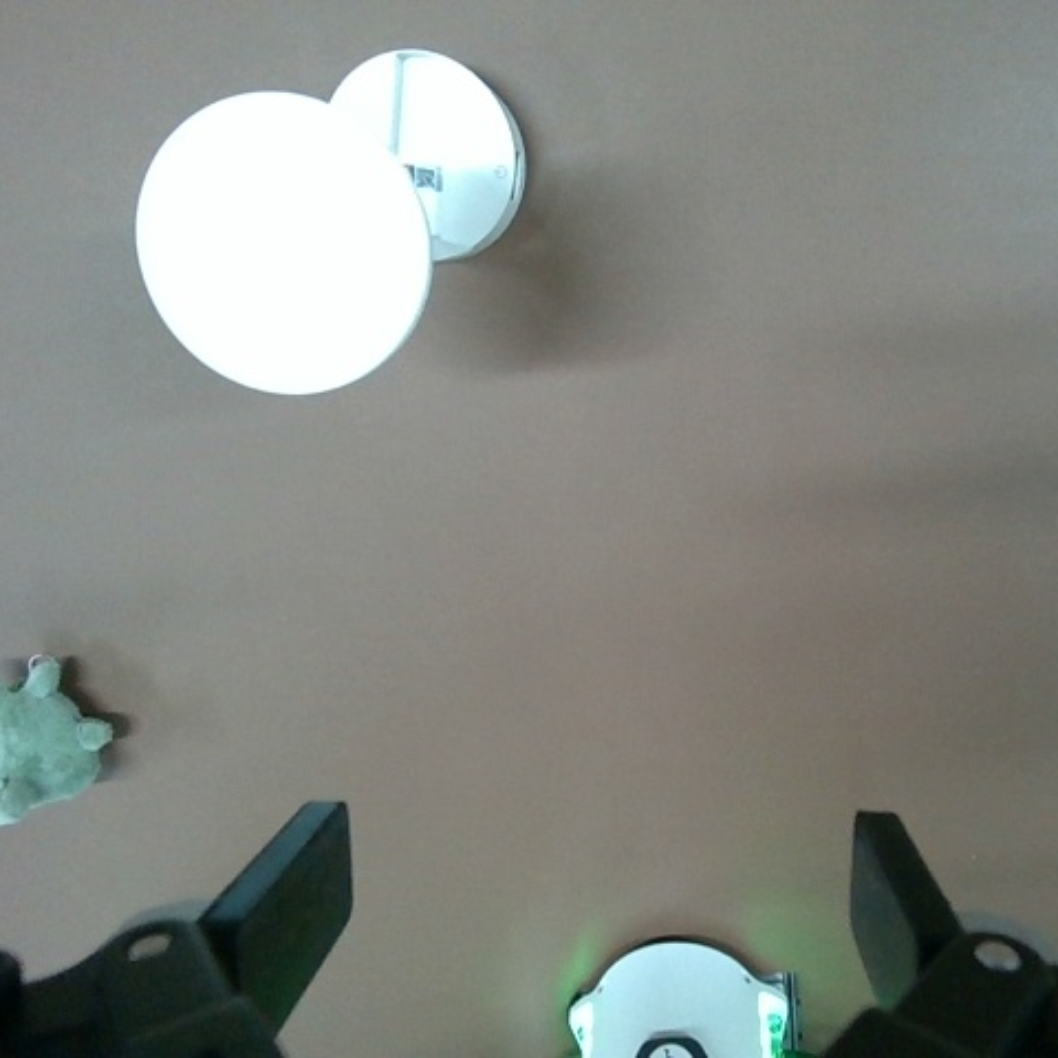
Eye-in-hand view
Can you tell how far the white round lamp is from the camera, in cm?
around 34.4 centimetres
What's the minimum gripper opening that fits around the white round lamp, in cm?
around 10.8 centimetres
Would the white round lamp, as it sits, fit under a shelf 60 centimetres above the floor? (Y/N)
Y
